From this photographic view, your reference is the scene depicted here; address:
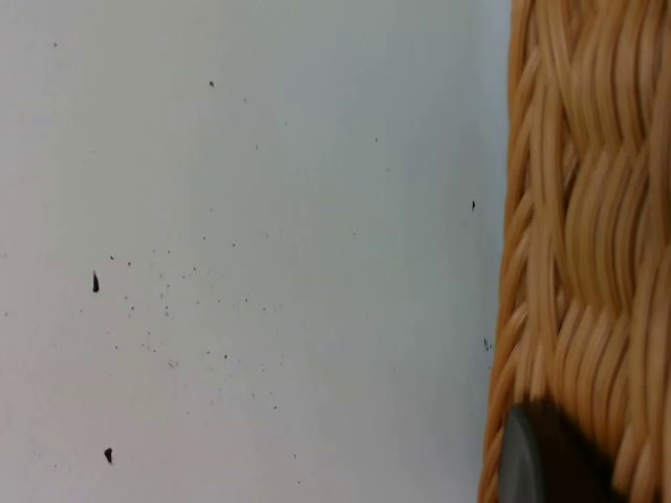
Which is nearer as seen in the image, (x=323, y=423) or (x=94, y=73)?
(x=94, y=73)

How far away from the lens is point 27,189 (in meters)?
0.195

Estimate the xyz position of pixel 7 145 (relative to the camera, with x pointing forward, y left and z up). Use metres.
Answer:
(0.191, 0.098, 0.035)

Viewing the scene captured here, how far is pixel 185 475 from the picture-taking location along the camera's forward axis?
221 mm

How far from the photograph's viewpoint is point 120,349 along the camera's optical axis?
0.209 metres

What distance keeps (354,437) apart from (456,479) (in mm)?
58

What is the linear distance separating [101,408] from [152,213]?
2.55 inches

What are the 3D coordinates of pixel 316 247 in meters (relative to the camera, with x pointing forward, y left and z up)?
(0.242, 0.009, 0.006)

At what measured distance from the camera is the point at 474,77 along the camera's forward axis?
282mm

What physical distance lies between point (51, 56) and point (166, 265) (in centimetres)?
7.3

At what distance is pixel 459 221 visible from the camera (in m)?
0.279

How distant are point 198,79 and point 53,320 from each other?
0.091 metres

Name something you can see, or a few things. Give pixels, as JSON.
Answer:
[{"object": "basket", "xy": [587, 240]}]

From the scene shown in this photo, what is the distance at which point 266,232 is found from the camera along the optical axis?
0.762ft

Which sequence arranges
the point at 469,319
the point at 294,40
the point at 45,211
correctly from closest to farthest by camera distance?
1. the point at 45,211
2. the point at 294,40
3. the point at 469,319

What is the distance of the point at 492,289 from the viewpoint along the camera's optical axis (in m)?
0.289

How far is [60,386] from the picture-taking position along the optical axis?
0.201m

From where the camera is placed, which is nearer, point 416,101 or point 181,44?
point 181,44
